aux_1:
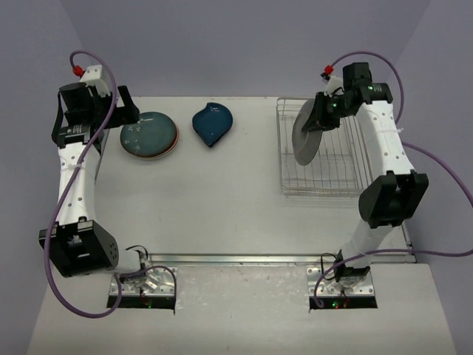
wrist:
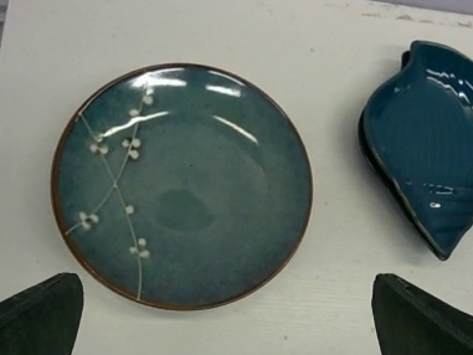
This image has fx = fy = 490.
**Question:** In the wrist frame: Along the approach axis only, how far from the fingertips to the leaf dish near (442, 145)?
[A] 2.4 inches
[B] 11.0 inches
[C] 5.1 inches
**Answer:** B

